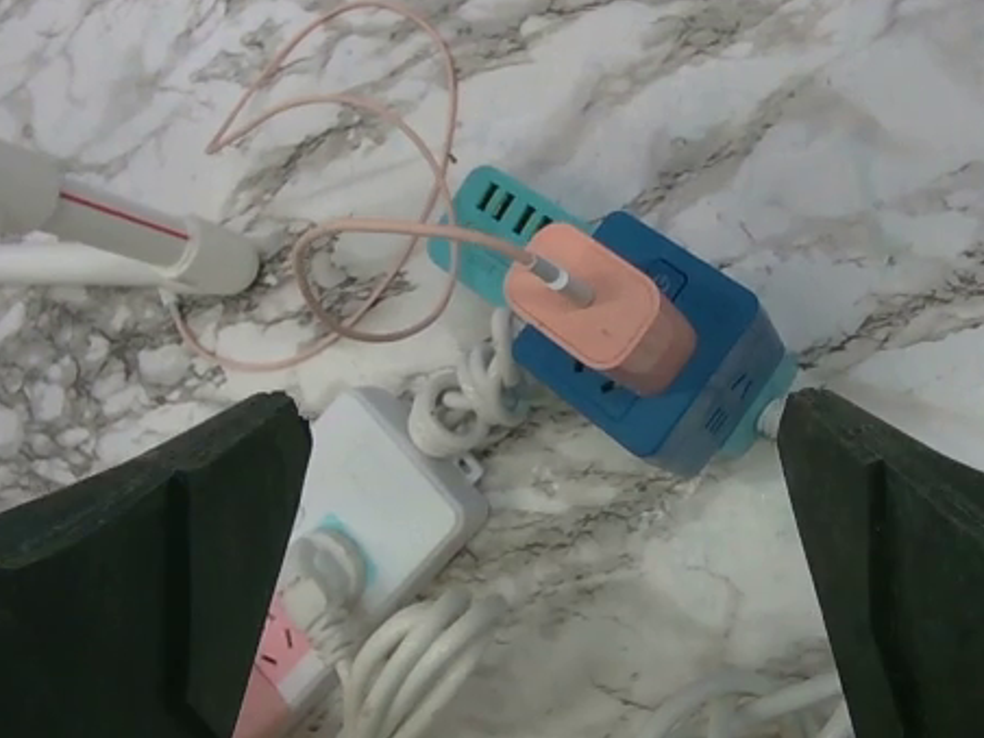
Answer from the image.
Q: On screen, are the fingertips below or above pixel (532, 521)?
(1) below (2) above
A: (2)
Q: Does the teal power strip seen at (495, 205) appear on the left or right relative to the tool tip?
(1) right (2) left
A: (2)
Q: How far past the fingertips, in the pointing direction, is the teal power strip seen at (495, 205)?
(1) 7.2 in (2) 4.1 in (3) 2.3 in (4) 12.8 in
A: (1)
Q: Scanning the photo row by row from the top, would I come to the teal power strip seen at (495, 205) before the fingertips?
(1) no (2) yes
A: (2)
